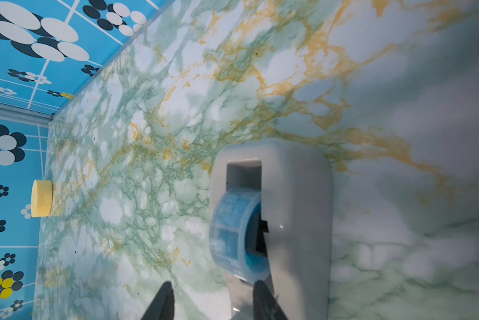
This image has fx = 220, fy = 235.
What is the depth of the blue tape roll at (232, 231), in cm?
10.8
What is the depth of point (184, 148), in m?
0.225
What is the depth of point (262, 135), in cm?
16.3
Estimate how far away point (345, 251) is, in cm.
12.1
